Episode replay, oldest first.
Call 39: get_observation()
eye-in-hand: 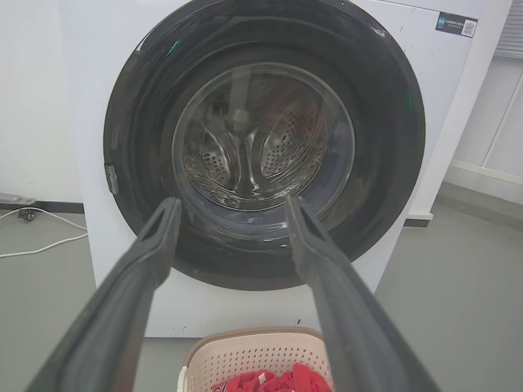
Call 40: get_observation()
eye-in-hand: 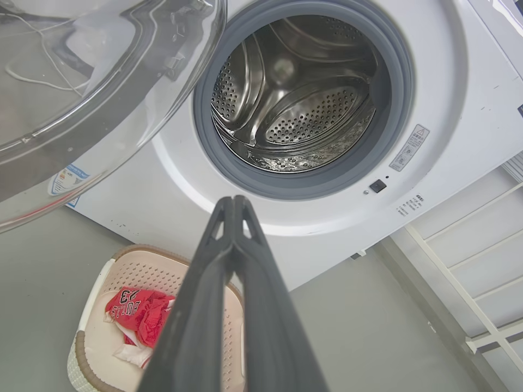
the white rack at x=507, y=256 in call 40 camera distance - 158 cm.
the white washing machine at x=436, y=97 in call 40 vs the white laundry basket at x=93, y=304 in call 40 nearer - The white laundry basket.
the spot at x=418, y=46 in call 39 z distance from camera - 41 cm.
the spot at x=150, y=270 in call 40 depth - 53 cm.
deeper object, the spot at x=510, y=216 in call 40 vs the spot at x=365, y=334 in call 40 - The spot at x=510, y=216 in call 40.
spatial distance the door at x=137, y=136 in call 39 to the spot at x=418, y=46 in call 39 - 45 cm.
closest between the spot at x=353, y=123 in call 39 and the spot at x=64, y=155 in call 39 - The spot at x=353, y=123 in call 39.
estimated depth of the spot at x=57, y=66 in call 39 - 81 cm.
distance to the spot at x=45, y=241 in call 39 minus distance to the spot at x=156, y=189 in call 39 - 46 cm.
